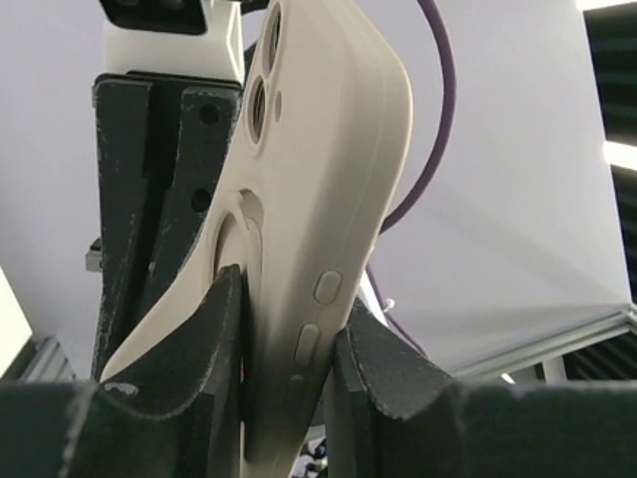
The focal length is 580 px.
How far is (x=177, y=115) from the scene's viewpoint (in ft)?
0.731

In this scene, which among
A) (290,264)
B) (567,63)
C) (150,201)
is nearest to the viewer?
(290,264)

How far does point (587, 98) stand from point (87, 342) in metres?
0.864

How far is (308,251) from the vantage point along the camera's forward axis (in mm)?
95

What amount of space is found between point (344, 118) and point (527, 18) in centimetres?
86.3

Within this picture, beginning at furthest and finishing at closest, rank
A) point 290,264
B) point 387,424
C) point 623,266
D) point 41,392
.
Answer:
1. point 623,266
2. point 290,264
3. point 387,424
4. point 41,392

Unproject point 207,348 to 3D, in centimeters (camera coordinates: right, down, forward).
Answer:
(-1.8, 1.7, 9.2)

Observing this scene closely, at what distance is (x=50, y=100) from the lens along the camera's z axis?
0.774 metres

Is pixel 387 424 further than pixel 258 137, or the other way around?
pixel 258 137

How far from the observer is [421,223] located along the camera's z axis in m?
0.917

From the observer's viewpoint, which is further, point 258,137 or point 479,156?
point 479,156

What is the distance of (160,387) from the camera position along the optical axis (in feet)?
0.246

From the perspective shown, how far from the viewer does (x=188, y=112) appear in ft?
0.700

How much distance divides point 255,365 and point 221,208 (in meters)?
0.058

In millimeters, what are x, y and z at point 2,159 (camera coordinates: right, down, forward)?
(-447, -113, 786)

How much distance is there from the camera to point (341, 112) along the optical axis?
8.8cm

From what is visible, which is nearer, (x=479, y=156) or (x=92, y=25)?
(x=92, y=25)

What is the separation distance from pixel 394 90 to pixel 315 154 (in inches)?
0.66

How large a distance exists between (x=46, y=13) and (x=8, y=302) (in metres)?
0.398

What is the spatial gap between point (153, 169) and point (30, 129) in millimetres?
666

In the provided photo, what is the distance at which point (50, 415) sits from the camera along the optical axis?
38 millimetres

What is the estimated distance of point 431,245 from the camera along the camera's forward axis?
932 millimetres

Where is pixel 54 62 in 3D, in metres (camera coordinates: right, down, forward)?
(-0.362, -0.242, 0.760)
